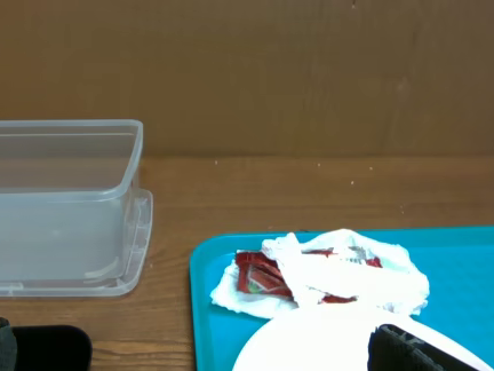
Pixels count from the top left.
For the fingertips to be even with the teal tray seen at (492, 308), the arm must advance 18.0 cm.
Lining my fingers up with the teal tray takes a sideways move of 26.1 cm right.
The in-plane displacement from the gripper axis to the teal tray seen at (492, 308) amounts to 26.1 cm right and 14.9 cm down.
